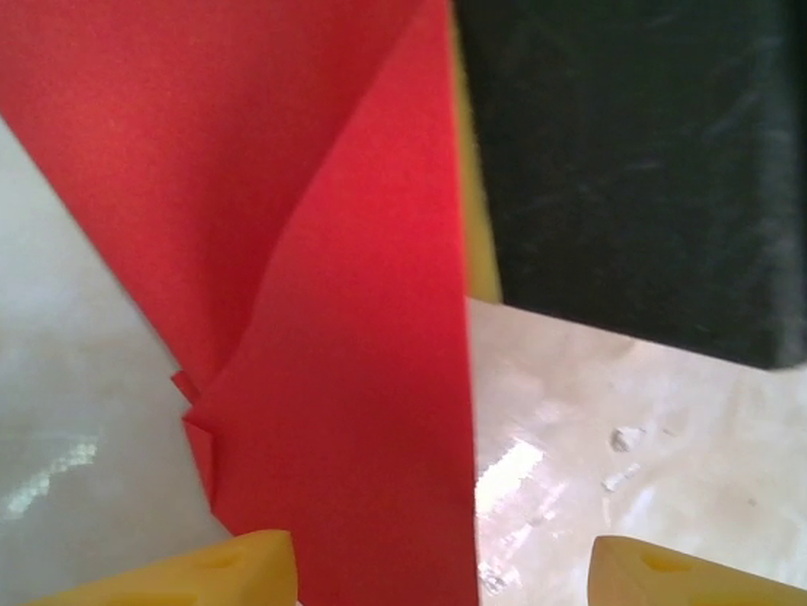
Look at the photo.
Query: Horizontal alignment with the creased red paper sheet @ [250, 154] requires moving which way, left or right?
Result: left
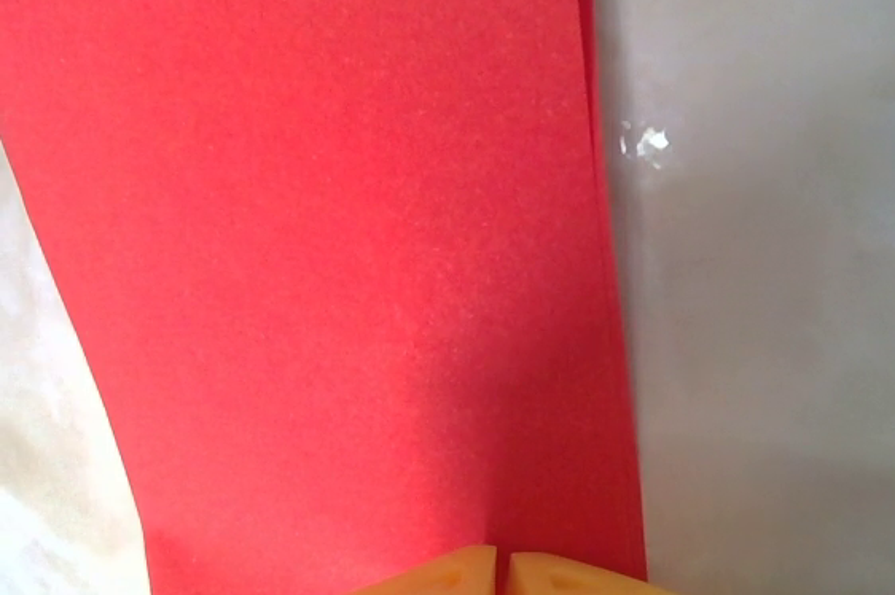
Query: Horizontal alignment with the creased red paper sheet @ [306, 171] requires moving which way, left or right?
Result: left
